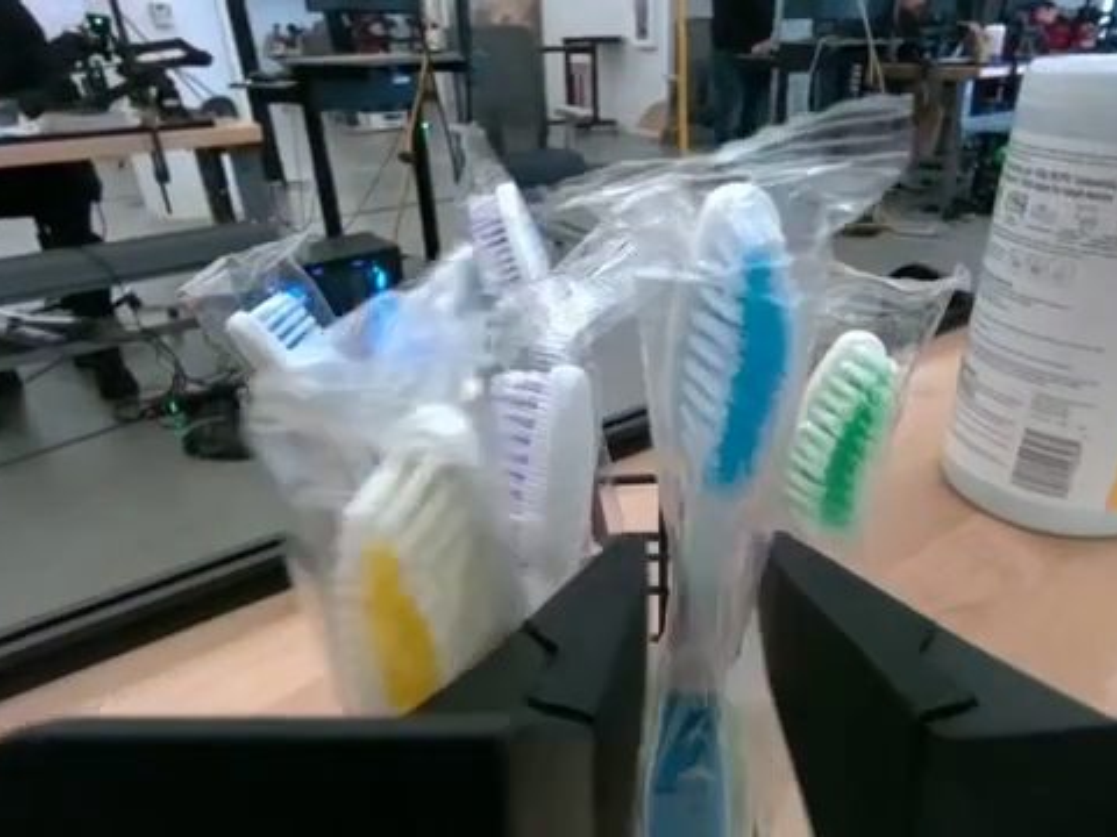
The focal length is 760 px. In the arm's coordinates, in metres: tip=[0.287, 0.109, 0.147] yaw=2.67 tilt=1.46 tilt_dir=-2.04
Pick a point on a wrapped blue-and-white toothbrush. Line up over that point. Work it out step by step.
Wrapped blue-and-white toothbrush: at (736, 349)
Spot straight below the gripper: (697, 557)
Gap right in the picture ≈ 0.004 m
Gap up in the picture ≈ 0.008 m
Picture right, in the arm's axes = (cos(yaw), sin(yaw)) = (cos(2.67), sin(2.67)) = (-0.891, 0.454)
Picture up, in the arm's axes = (-sin(yaw), cos(yaw)) = (-0.454, -0.891)
Move = gap right · picture right + gap up · picture up = 0.004 · (-0.891, 0.454) + 0.008 · (-0.454, -0.891) = (-0.007, -0.005) m
New position = tip + move = (0.287, 0.109) + (-0.007, -0.005) = (0.280, 0.104) m
Length of the move = √((-0.007)² + (-0.005)²) = 0.009 m
Lined up to begin with (within 0.02 m)? 0.009 < 0.02, so yes
